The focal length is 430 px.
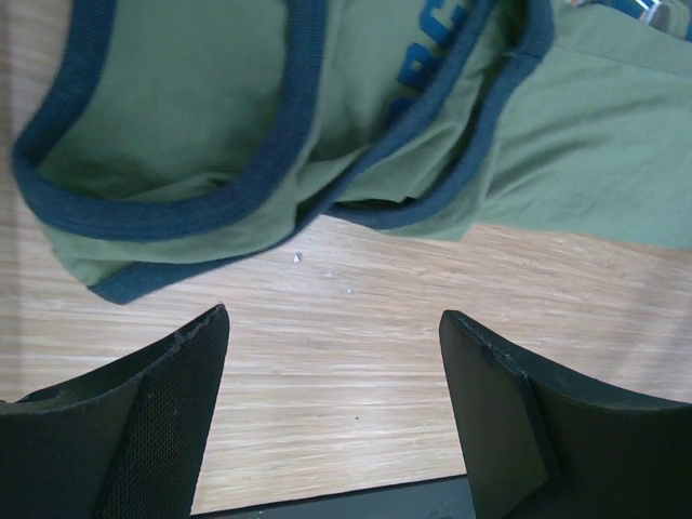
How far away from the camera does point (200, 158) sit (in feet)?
0.653

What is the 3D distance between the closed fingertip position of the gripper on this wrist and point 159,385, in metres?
0.072

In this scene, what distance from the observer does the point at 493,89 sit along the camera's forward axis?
0.769 ft

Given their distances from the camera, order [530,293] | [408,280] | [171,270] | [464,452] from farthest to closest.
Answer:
[530,293]
[408,280]
[171,270]
[464,452]

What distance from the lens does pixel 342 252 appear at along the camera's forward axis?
0.842 feet

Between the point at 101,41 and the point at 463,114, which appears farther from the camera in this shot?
the point at 463,114

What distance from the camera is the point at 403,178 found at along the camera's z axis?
233 millimetres

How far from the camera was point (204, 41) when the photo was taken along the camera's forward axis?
18.0 cm

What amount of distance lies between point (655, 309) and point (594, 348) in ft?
0.282

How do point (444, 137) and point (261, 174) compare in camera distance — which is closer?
point (261, 174)

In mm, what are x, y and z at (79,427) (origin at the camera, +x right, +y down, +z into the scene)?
(-38, 24, 60)

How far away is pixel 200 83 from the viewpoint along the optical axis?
18.6cm

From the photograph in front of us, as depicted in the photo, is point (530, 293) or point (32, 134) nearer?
point (32, 134)

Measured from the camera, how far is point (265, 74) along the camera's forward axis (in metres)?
0.194

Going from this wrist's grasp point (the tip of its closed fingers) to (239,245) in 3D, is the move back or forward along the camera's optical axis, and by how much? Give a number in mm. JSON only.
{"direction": "forward", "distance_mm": 49}

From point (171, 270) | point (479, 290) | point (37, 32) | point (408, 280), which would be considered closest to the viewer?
point (37, 32)

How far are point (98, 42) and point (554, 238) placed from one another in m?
0.315

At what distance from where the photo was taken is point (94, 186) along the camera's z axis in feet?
0.607

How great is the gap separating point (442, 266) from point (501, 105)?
10.9 cm

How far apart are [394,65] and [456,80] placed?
37mm

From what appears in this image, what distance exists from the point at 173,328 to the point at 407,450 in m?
0.247

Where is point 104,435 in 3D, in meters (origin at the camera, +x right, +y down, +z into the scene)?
(-0.038, 0.027, 0.067)

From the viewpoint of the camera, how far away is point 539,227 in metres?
0.315

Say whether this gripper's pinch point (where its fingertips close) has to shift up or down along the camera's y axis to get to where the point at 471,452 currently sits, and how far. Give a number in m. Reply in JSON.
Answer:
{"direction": "down", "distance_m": 0.033}

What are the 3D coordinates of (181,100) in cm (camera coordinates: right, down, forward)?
(-7.3, -7.1, 18.6)

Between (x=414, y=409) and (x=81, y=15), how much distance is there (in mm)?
333

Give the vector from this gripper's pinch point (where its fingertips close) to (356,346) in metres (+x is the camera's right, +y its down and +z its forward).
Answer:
(0.010, 0.041, 0.147)
